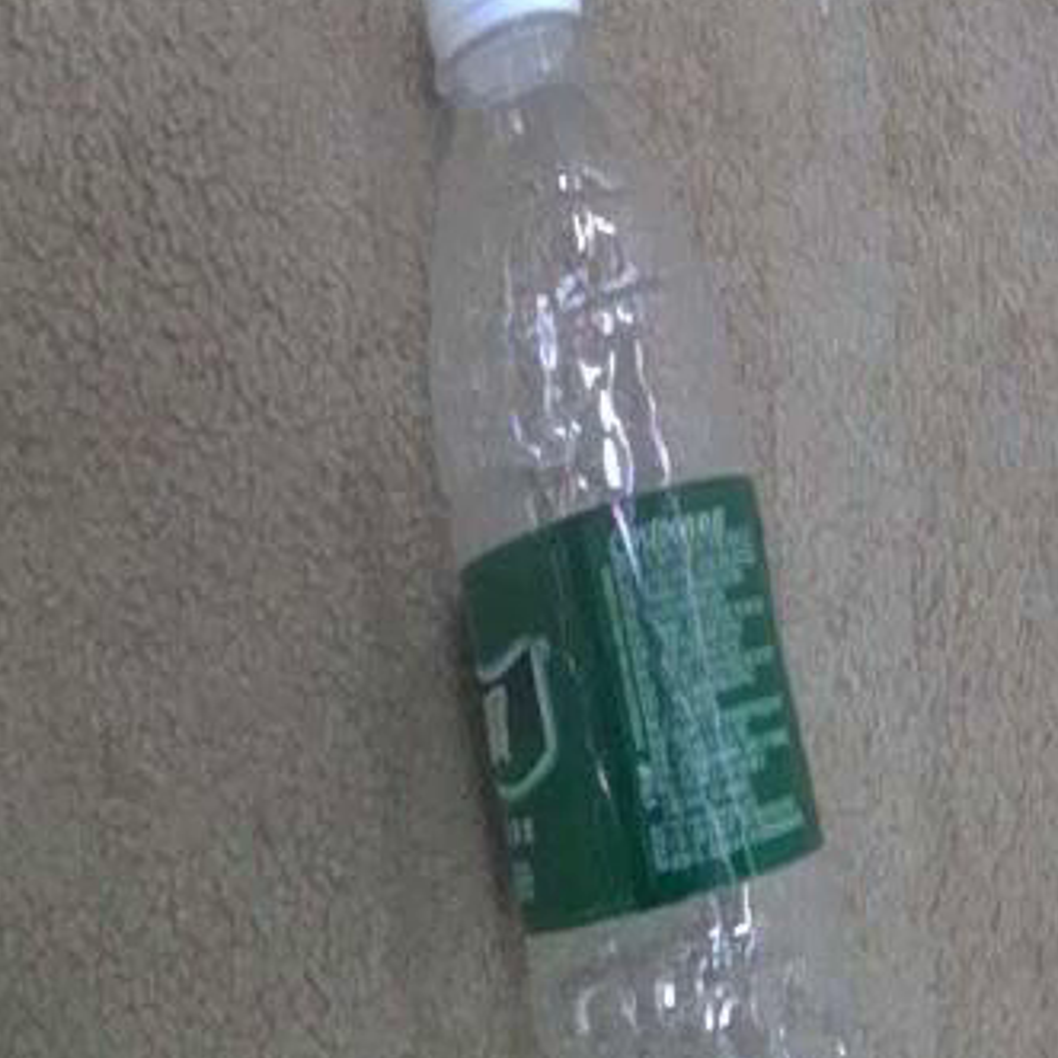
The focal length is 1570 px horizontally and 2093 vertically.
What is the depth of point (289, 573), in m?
0.290
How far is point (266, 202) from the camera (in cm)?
29.9
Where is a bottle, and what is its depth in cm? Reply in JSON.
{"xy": [647, 762], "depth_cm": 26.7}
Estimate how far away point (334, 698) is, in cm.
29.2
